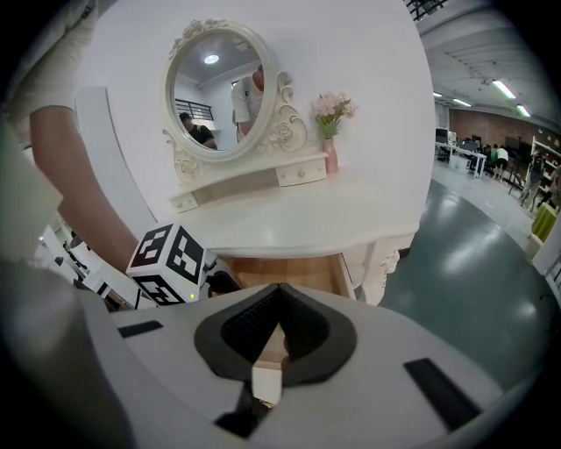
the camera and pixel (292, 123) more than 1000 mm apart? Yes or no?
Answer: No.
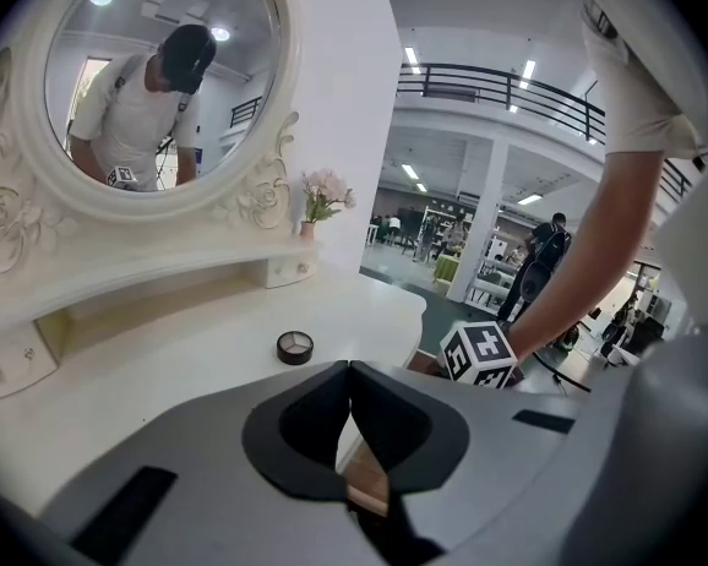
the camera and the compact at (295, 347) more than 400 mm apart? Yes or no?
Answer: No.
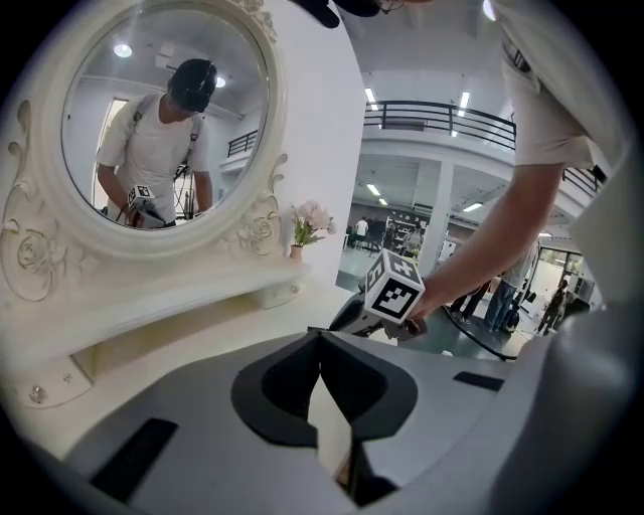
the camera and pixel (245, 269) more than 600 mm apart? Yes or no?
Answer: No.
